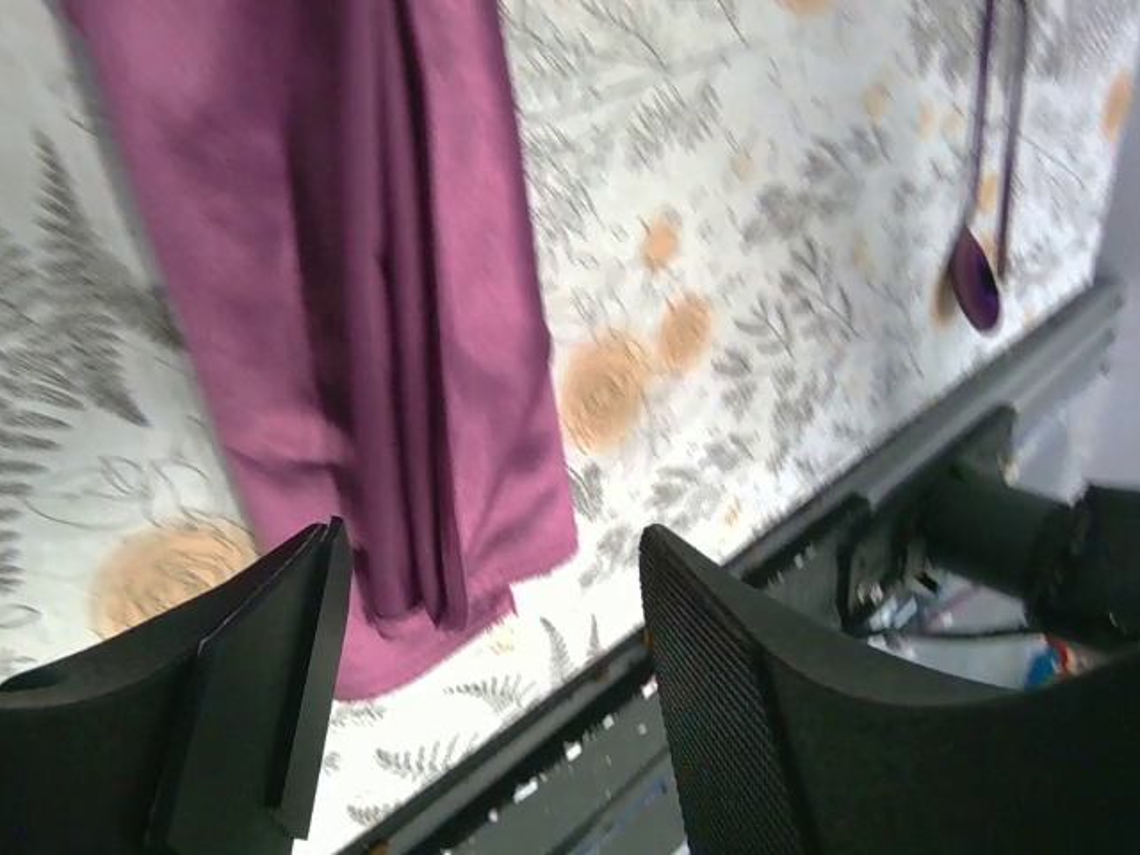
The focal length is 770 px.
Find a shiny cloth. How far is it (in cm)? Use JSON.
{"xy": [316, 123], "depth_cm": 17.2}
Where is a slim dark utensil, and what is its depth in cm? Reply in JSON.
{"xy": [977, 276], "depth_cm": 40.4}
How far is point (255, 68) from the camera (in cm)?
16.3
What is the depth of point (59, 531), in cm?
16.6
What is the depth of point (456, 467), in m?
0.213
